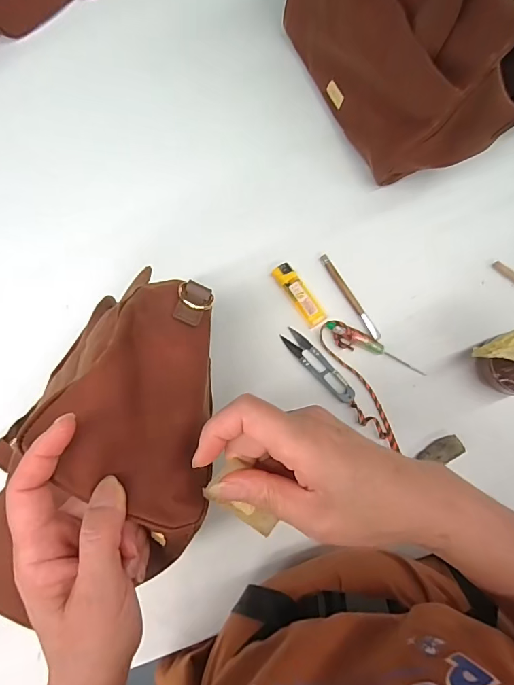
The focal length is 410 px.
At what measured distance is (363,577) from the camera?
336 millimetres

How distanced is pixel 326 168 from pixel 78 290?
33.8 centimetres

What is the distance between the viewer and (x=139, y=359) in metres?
0.282

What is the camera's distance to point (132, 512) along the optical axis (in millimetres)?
232

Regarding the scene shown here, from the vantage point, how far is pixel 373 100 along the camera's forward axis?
1.372 feet

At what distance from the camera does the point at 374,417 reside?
0.438 meters

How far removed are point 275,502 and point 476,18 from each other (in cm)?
37.8

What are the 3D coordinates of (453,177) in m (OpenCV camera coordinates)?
(0.223, -0.188, 0.467)

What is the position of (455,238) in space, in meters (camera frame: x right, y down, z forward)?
(0.222, -0.117, 0.459)

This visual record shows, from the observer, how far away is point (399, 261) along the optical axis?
1.518 feet

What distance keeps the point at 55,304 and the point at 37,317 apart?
0.027 m

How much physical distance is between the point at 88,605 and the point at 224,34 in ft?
1.976

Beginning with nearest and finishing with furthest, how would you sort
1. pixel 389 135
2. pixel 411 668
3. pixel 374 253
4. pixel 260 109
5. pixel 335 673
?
pixel 411 668 → pixel 335 673 → pixel 389 135 → pixel 374 253 → pixel 260 109

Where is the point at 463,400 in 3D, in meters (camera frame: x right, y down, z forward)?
(0.218, 0.062, 0.435)

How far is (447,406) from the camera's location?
0.435m

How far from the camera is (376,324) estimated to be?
45.4cm

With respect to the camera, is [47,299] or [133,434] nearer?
[133,434]

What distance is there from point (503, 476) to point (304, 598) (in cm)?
24.9

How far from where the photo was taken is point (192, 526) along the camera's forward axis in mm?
239

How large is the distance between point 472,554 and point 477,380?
0.257 metres

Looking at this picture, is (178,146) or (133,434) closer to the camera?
(133,434)

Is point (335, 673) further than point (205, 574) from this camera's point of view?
No

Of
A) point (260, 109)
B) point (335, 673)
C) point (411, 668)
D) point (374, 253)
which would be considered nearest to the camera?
point (411, 668)
